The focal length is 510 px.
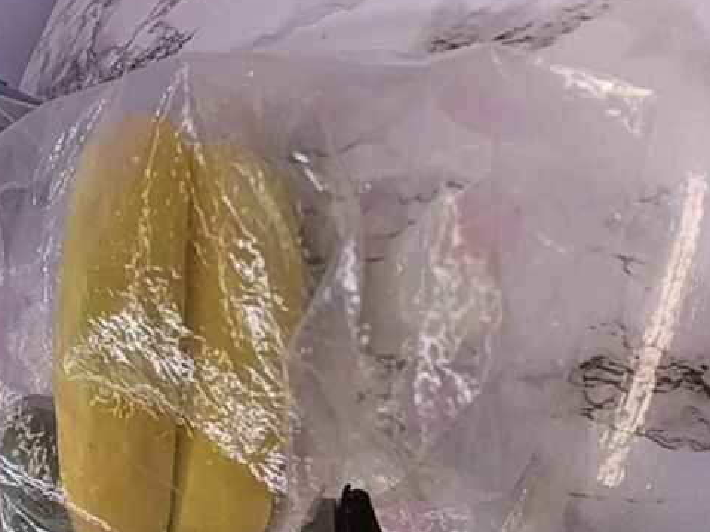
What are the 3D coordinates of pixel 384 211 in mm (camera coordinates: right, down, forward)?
(9, -16, 148)

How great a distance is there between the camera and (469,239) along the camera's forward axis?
130mm

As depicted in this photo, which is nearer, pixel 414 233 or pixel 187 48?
pixel 414 233

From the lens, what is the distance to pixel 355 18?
6.89 inches

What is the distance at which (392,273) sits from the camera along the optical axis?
142 mm

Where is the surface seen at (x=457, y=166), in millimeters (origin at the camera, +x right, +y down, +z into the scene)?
(28, -27, 137)

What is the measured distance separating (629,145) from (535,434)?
0.233 ft

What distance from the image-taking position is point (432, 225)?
0.138 metres

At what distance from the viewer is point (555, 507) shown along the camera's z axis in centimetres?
10.1

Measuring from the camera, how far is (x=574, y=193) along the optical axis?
0.115 m

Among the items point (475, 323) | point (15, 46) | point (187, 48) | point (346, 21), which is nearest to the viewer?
point (475, 323)

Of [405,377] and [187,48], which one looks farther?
[187,48]

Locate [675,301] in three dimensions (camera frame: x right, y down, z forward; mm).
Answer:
(69, 8, 96)

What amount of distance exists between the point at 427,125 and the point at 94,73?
325 mm

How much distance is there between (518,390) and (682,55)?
9.3 centimetres

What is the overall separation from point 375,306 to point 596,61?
90mm

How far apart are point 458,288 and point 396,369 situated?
0.090 feet

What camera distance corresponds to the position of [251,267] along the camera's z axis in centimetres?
12.2

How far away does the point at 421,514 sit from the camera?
0.120 metres

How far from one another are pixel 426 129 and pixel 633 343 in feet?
0.272

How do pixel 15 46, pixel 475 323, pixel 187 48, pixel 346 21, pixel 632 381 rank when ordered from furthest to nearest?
pixel 15 46, pixel 187 48, pixel 346 21, pixel 475 323, pixel 632 381

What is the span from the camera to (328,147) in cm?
16.4
